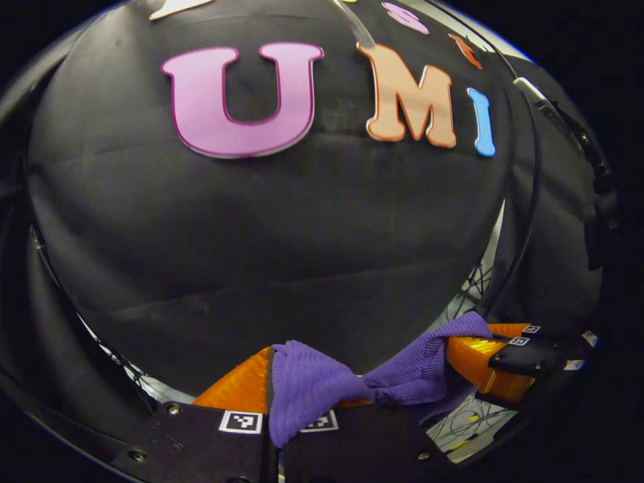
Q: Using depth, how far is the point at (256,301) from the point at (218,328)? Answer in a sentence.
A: As the crow flies, the point at (256,301) to the point at (218,328) is 12.2 centimeters.
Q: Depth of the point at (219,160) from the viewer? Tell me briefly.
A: The scene depth at the point at (219,160) is 33.0 centimeters.
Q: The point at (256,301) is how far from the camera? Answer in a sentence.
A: From the lens, the point at (256,301) is about 46.4 centimeters away.
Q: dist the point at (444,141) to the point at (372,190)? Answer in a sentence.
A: The straight-line distance between the point at (444,141) and the point at (372,190) is 26.2 centimeters.
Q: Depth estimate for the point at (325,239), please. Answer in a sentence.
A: Seen from the camera, the point at (325,239) lies at a depth of 46.9 centimeters.
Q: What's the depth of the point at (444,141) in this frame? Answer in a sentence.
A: From where the picture was taken, the point at (444,141) is about 46.0 centimeters away.
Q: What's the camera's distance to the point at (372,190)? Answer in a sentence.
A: From where the picture was taken, the point at (372,190) is about 46.3 centimeters away.
